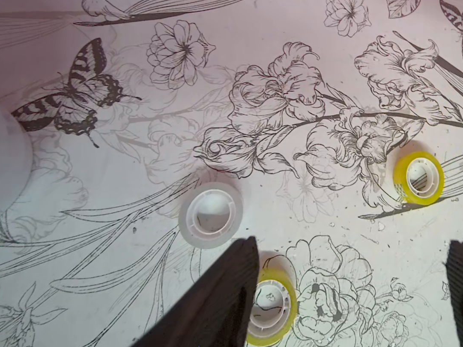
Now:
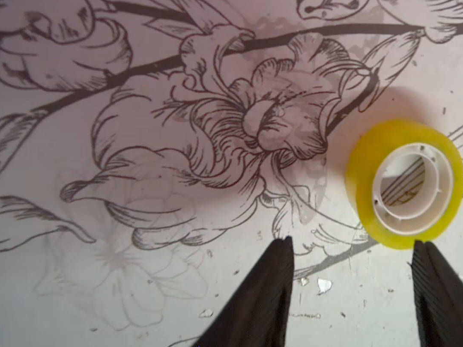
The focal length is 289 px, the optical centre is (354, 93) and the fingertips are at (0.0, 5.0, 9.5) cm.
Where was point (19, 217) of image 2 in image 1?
[278, 162]
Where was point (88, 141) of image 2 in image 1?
[306, 139]
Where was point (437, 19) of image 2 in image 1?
[430, 116]
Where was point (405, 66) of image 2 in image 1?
[418, 132]
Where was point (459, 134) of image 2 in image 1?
[442, 166]
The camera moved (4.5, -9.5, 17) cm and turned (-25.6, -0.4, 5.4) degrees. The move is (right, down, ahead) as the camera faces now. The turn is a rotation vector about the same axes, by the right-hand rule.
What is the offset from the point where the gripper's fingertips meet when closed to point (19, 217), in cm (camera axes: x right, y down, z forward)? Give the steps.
Match in image 1: (278, 162)
Lens distortion: small
With the camera's turn undone = (278, 162) rotated by (25.6, 0.4, -5.4) degrees = (282, 38)
Shift in x = 282 - 19 = 263 px
Pixels from centre = 282 - 354 = -72 px
Depth = (focal length * move right - pixels from centre * move ahead) / shift = (289 * 4.5 - (-72) * 17) / 263 = (1300.5 - (-1224)) / 263 = 2524.5 / 263 = 9.6 cm
Right of the camera: about -11.2 cm
Down from the camera: about 3.9 cm
From the fingertips = (right, down, depth) - fingertips = (-11.2, 3.9, 9.6) - (0.0, 5.0, 9.5) = (-11.2, -1.1, 0.1) cm
Would closing now pinch that exact spot? no
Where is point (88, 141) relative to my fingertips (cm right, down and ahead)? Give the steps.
Match in image 1: (306, 139)
Lens distortion: small
With the camera's turn undone = (306, 139) rotated by (25.6, 0.4, -5.4) degrees = (305, 12)
Shift in x = 305 - 88 = 217 px
Pixels from centre = 305 - 354 = -49 px
Depth = (focal length * move right - pixels from centre * move ahead) / shift = (289 * 4.5 - (-49) * 17) / 217 = (1300.5 - (-833)) / 217 = 2133.5 / 217 = 9.8 cm
Right of the camera = (x - centre x) * depth / focal length = (88 - 354) * 9.8 / 289 = -9.0 cm
Down from the camera = (y - centre y) * depth / focal length = (141 - 93) * 9.8 / 289 = 1.6 cm
From the fingertips = (right, down, depth) - fingertips = (-9.0, 1.6, 9.8) - (0.0, 5.0, 9.5) = (-9.0, -3.4, 0.3) cm
Would closing now pinch that exact spot? no
